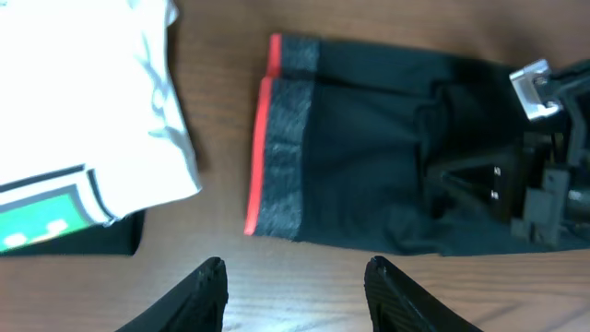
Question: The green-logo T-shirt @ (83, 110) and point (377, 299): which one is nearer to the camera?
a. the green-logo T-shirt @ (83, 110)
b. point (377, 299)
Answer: b

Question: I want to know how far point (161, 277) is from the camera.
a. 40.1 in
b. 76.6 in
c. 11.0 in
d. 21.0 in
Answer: c

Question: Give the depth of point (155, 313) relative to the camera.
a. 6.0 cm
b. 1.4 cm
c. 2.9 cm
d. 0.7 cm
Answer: a

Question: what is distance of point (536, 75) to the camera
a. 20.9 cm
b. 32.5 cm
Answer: a

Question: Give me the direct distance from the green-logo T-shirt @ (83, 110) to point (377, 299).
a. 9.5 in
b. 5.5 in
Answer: a

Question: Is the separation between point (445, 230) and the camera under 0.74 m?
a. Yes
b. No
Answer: a

